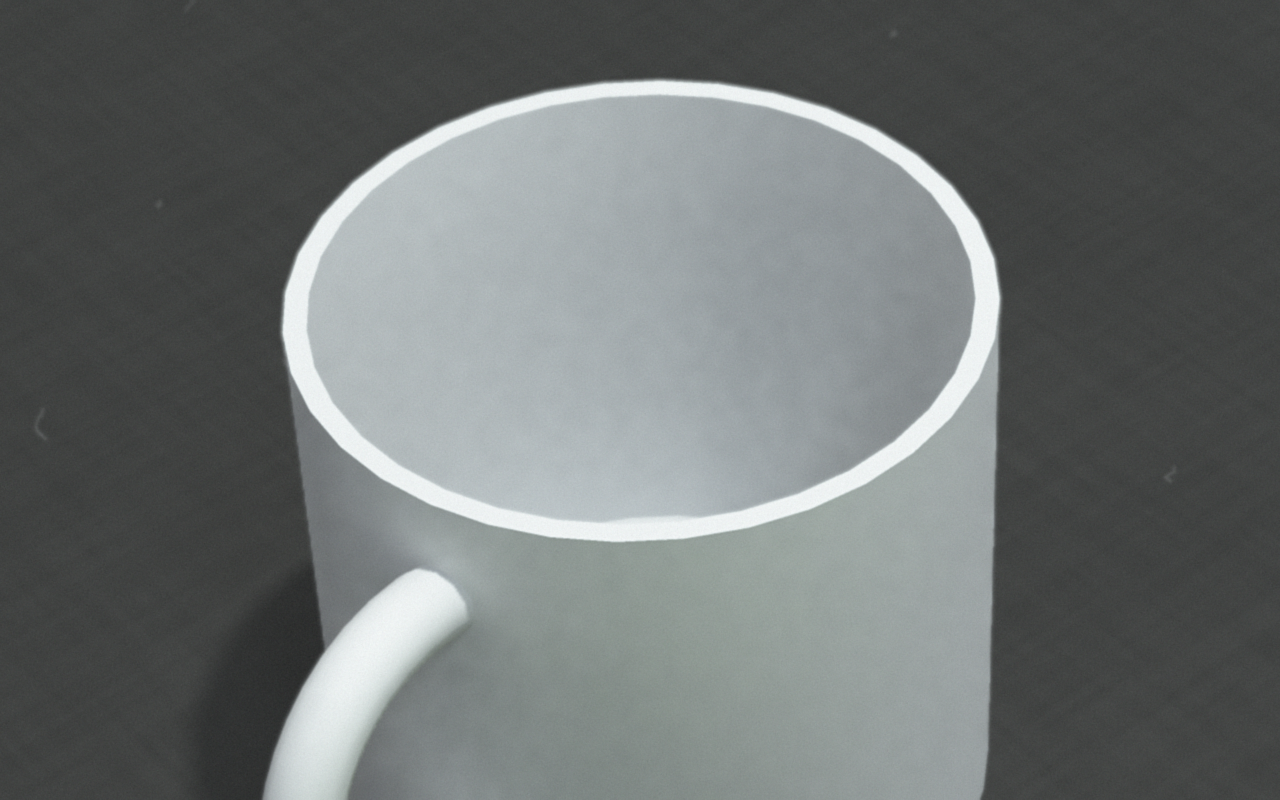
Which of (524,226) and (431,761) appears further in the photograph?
(524,226)

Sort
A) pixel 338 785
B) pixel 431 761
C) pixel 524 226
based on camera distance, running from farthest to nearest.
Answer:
pixel 524 226, pixel 431 761, pixel 338 785

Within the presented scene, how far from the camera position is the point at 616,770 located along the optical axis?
0.487 metres

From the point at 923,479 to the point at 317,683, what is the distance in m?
0.078

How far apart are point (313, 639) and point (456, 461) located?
0.117ft

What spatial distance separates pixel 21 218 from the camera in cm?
64.5

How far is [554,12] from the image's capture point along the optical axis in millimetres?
683

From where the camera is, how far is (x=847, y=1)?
68.2cm

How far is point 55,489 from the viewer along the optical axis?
1.951ft

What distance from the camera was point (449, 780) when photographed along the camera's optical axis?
0.501 metres

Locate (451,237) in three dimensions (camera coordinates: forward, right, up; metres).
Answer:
(0.531, -0.026, 0.022)

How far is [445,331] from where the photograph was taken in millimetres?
540

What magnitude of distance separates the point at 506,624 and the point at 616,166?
0.281 ft

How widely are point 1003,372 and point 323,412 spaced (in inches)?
6.22

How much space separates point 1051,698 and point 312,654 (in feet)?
0.351

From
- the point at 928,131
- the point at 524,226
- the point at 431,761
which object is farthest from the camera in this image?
the point at 928,131

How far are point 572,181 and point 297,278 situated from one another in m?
0.051

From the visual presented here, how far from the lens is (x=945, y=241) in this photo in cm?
50.8

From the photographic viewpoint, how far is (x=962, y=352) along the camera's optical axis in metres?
0.512

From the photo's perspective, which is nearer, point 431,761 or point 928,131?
point 431,761

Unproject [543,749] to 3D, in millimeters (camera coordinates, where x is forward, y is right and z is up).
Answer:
(488, -12, -44)

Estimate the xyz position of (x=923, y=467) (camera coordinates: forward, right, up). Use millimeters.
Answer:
(475, 35, -8)
